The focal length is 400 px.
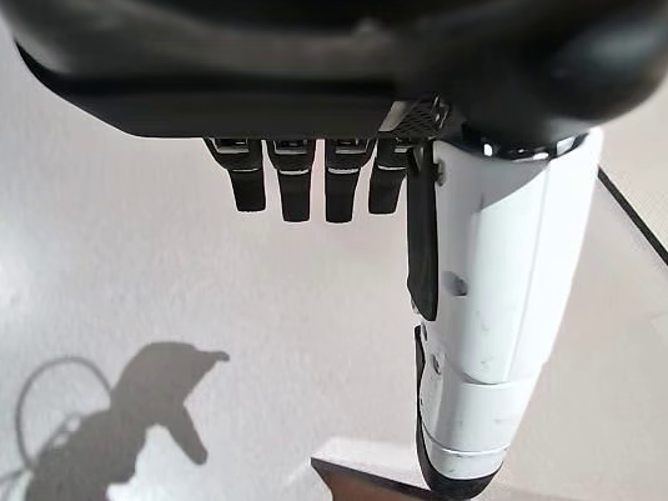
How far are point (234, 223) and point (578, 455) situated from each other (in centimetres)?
85.6

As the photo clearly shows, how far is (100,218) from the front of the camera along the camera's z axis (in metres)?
0.630

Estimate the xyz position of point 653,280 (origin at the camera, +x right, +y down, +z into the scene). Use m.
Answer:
(0.966, 0.091, 1.255)

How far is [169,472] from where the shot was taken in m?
0.522

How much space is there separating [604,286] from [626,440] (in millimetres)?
395

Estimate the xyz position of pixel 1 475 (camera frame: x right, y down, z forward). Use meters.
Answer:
(-0.375, 0.254, 0.446)

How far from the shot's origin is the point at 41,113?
0.662 metres

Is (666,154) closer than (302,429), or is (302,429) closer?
(302,429)

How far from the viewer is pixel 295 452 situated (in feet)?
1.991

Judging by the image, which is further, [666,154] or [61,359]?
[666,154]

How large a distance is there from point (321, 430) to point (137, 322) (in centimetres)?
32.5

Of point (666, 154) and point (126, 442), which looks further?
point (666, 154)

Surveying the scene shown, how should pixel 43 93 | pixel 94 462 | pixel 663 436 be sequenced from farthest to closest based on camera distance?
pixel 663 436 > pixel 43 93 > pixel 94 462

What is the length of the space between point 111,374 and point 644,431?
45.76 inches

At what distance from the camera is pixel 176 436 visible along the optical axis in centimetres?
54.5

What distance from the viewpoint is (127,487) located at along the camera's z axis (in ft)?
1.622

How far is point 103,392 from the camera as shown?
1.731 feet

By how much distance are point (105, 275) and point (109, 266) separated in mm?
15

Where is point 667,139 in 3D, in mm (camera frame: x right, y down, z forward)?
(1057, -353, 1309)

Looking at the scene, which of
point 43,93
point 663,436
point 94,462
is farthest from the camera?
point 663,436

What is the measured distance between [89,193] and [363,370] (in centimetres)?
54.7

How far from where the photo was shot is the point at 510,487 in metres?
0.761

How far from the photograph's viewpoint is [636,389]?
3.414ft
